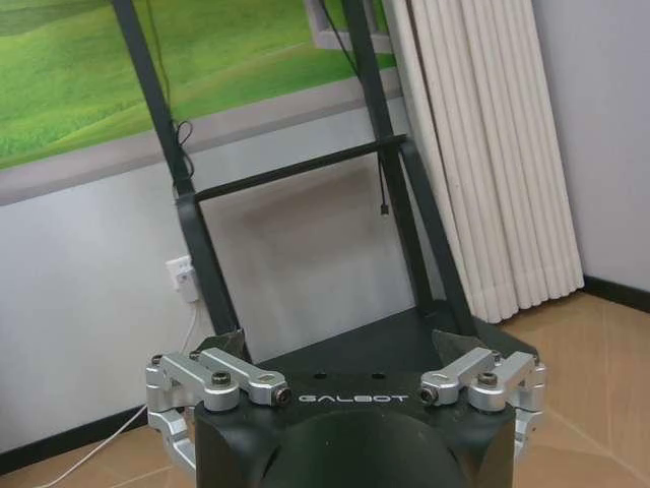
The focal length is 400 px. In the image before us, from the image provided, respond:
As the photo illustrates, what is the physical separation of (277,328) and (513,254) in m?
0.707

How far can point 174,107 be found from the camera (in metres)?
1.031

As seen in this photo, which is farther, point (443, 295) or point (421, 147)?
point (443, 295)

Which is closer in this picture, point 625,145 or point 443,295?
point 625,145

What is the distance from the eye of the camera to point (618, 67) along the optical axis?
0.896 metres

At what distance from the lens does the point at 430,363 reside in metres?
0.909

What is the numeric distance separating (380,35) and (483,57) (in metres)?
0.285

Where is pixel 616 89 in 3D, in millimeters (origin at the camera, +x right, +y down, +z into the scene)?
(688, -367, 915)

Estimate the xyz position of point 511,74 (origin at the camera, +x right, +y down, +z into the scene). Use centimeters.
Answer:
(49.9, -45.3, 103.1)

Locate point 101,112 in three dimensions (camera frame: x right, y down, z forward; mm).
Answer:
(-558, -345, 1003)

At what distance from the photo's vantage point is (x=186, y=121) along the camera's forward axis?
1.043m

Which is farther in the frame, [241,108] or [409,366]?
[241,108]

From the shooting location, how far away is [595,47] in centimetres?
92.8

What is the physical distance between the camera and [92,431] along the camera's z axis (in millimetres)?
1111

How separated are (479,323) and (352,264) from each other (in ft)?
1.269

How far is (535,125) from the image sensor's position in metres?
1.064

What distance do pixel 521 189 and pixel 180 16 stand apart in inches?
39.66

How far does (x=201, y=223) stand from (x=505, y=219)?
2.632 ft

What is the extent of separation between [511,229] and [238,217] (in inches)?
29.96

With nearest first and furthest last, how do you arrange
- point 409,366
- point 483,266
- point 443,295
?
point 409,366, point 483,266, point 443,295

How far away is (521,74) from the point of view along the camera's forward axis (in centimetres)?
103.5

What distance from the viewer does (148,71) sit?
0.880 m

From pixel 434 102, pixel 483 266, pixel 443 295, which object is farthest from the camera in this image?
pixel 443 295
